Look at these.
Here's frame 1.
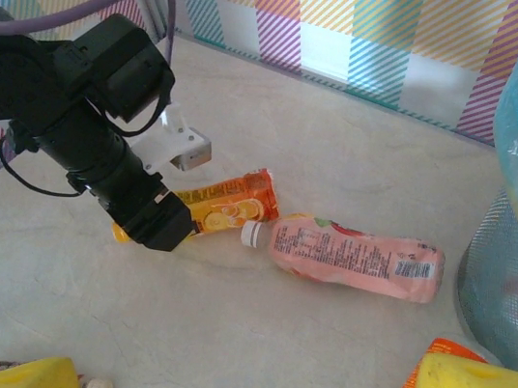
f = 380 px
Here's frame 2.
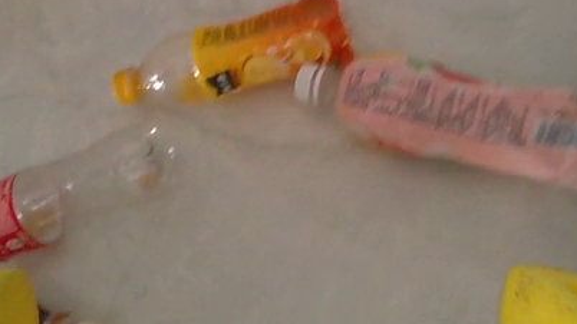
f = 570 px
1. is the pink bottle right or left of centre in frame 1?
Right.
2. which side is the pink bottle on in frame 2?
Right.
